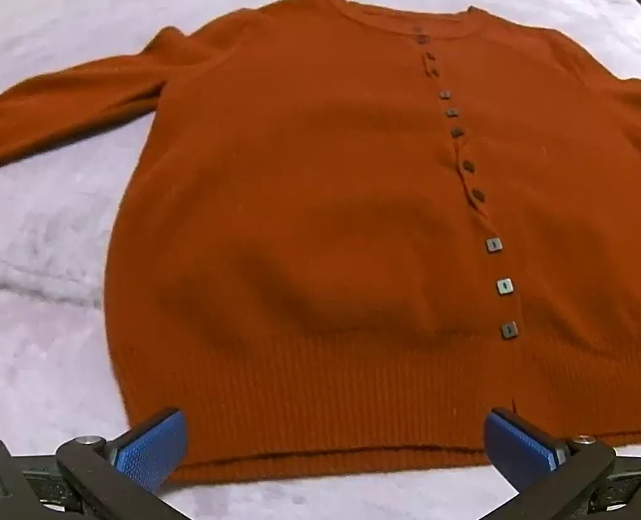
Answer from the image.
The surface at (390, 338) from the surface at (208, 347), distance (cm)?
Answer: 10.3
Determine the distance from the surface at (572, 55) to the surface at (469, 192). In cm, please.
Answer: 32.7
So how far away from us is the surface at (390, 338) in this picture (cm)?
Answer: 26.0
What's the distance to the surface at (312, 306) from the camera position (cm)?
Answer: 26.4
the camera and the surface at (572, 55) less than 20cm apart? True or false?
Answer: false
